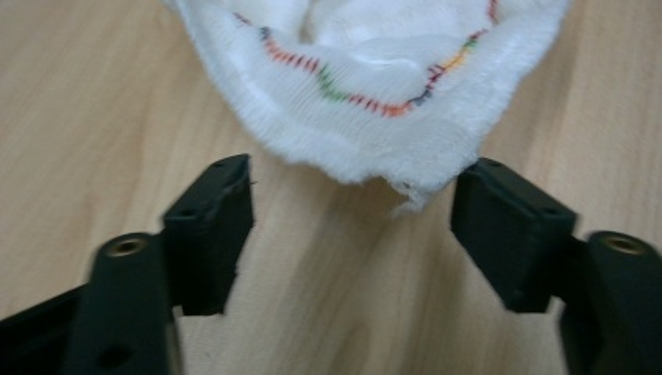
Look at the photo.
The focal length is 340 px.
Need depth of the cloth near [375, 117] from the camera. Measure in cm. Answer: 10.8 centimeters
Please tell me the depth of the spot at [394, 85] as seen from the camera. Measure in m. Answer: 0.114 meters
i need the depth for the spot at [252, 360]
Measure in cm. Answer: 11.3 centimeters
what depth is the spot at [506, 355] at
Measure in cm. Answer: 10.2 centimeters
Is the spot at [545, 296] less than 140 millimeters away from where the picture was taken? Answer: yes
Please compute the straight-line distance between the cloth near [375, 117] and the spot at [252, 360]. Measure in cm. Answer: 9.0 centimeters
